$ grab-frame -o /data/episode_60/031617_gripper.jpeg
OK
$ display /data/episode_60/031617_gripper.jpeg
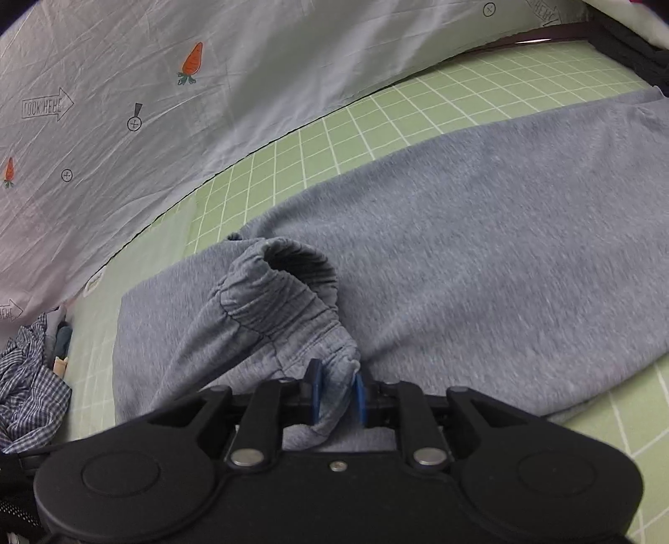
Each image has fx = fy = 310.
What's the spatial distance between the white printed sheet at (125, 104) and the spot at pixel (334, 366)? Around 52.9 centimeters
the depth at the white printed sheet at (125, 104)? Around 34.9 centimeters
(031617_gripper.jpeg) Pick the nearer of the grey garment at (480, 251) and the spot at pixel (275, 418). The spot at pixel (275, 418)
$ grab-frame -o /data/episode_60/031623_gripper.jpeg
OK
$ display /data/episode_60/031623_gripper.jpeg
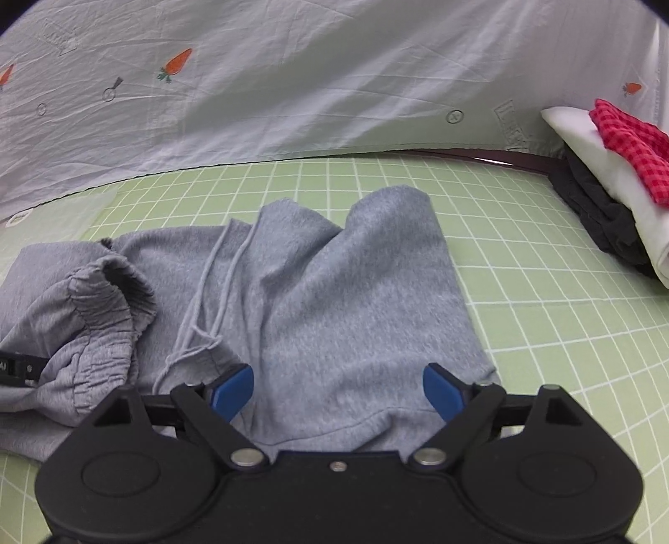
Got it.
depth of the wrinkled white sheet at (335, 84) Around 38.2 centimeters
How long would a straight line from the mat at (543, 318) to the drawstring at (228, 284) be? Around 26.4 centimeters
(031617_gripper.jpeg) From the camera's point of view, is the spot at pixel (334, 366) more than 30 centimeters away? No
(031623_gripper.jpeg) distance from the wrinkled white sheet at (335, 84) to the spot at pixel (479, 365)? Around 41.2 centimeters
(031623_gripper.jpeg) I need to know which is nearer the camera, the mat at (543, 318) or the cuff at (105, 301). The cuff
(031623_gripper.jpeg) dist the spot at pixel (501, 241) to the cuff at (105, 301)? Around 37.4 centimeters
